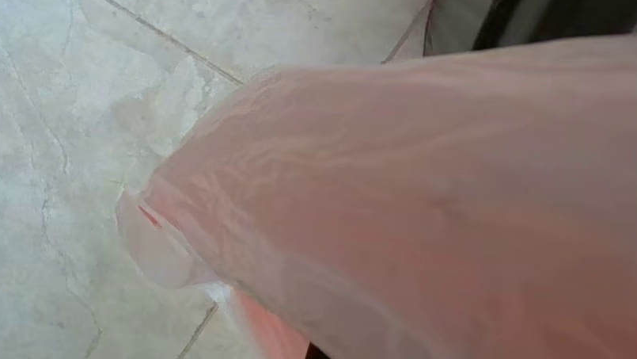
From where this photo was taken, how far away is the spot at (159, 72), in metres? Roughly is fine.
Around 0.36m.
Tell me the depth offset from the spot at (191, 111) to the spot at (22, 259). Report lengths in metres. Roughly is fine.
Around 0.06m.
Tell me the distance from the camera to the spot at (130, 10). Report lengths in metres. Roughly is fine.
Around 0.35m.
What distance is the spot at (10, 324) from the camera at, in metres? Roughly is fine.
Around 0.45m.
how far between the spot at (102, 4) and the spot at (191, 111)
Report lengths in metres. Roughly is fine.
Around 0.08m.
What's the camera depth reading for the spot at (22, 231), in metres? Roughly is fine.
Around 0.41m.
Range to the spot at (102, 4), in metres? Roughly is fine.
Around 0.35m.
